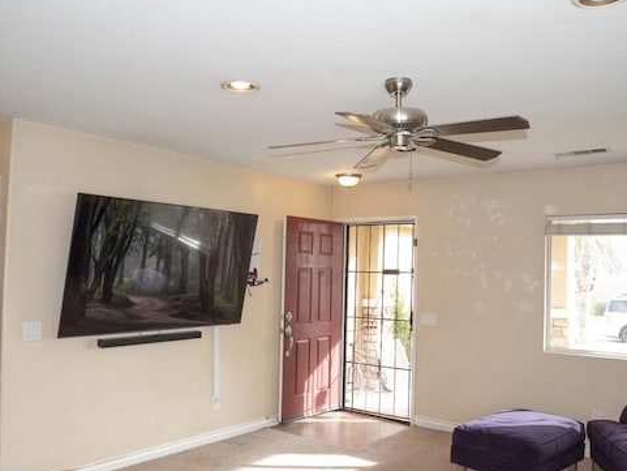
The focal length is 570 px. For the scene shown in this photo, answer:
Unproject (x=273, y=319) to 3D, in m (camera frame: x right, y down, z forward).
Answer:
(-0.41, 0.85, 5.73)

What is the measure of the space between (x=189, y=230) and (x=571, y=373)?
3512 mm

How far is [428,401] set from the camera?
5.68 m

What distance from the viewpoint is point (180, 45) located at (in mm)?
2493

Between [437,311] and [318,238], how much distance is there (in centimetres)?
146

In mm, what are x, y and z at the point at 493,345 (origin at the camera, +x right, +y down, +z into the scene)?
(1700, 1036, 5340)

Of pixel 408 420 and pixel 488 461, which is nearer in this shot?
pixel 488 461

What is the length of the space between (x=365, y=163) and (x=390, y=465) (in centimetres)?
261

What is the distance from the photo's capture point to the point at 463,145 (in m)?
2.78

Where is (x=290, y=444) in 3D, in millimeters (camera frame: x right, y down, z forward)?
(-209, 1852, 5002)

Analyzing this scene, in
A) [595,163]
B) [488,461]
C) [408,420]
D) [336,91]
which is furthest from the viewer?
[408,420]

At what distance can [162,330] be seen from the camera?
182 inches

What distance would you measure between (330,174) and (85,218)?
248cm

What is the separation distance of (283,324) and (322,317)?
58 cm

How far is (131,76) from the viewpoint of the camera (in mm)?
2911

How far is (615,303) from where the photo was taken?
4.89 metres

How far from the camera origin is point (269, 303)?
18.7 feet

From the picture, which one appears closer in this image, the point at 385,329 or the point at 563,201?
the point at 563,201

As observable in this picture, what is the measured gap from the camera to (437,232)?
5730 millimetres

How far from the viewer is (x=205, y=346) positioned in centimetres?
505

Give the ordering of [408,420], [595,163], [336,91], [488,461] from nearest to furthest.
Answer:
[336,91] → [488,461] → [595,163] → [408,420]

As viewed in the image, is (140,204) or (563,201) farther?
(563,201)

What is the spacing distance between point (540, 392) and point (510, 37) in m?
3.73
